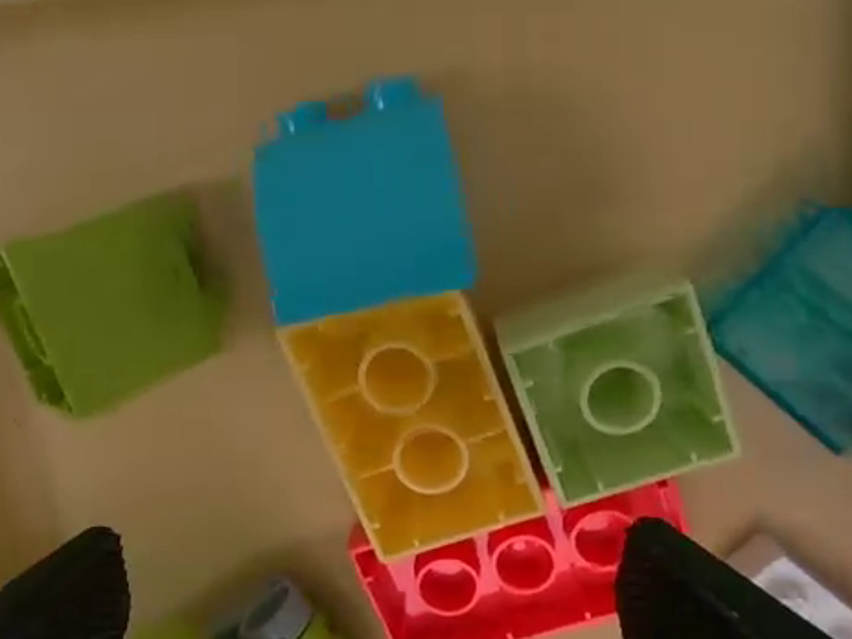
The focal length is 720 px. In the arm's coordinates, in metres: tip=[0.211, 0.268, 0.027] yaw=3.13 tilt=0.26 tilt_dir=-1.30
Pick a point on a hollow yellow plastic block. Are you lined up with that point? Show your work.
Hollow yellow plastic block: pixel (391, 376)
Spot straight below the gripper: (389, 444)
Gap right in the image ≈ 0.000 m
Gap up in the image ≈ 0.013 m
Image right, in the arm's axes = (cos(yaw), sin(yaw)) = (cos(3.13), sin(3.13)) = (-1.000, 0.012)
Image up, in the arm's axes = (-sin(yaw), cos(yaw)) = (-0.012, -1.000)
Move = gap right * image right + gap up * image up = 0.000 * (-1.000, 0.012) + 0.013 * (-0.012, -1.000) = (0.000, -0.013) m
Goal = tip + move = (0.211, 0.268) + (0.000, -0.013) = (0.211, 0.255) m
Distance to move = sqrt(0.000^2 + (-0.013)^2) = 0.013 m
Lined up (within 0.02 m)? 0.013 < 0.02, so yes
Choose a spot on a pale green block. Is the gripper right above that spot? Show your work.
Pale green block: pixel (571, 365)
Spot straight below the gripper: (389, 444)
Gap right in the image ≈ 0.032 m
Gap up in the image ≈ 0.015 m
Image right, in the arm's axes = (cos(yaw), sin(yaw)) = (cos(3.13), sin(3.13)) = (-1.000, 0.012)
Image up, in the arm's axes = (-sin(yaw), cos(yaw)) = (-0.012, -1.000)
Move = gap right * image right + gap up * image up = 0.032 * (-1.000, 0.012) + 0.015 * (-0.012, -1.000) = (-0.032, -0.015) m
Goal = tip + move = (0.211, 0.268) + (-0.032, -0.015) = (0.179, 0.253) m
Distance to move = sqrt((-0.032)^2 + (-0.015)^2) = 0.035 m
Lined up (within 0.02 m)? 0.035 >= 0.02, so no
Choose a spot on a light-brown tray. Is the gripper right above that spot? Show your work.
Light-brown tray: pixel (137, 19)
Spot straight below the gripper: (389, 444)
Gap right in the image ≈ -0.051 m
Gap up in the image ≈ 0.079 m
Image right, in the arm's axes = (cos(yaw), sin(yaw)) = (cos(3.13), sin(3.13)) = (-1.000, 0.012)
Image up, in the arm's axes = (-sin(yaw), cos(yaw)) = (-0.012, -1.000)
Move = gap right * image right + gap up * image up = -0.051 * (-1.000, 0.012) + 0.079 * (-0.012, -1.000) = (0.050, -0.080) m
Goal = tip + move = (0.211, 0.268) + (0.050, -0.080) = (0.261, 0.188) m
Distance to move = sqrt(0.050^2 + (-0.080)^2) = 0.094 m
Lined up (within 0.02 m)? 0.094 >= 0.02, so no
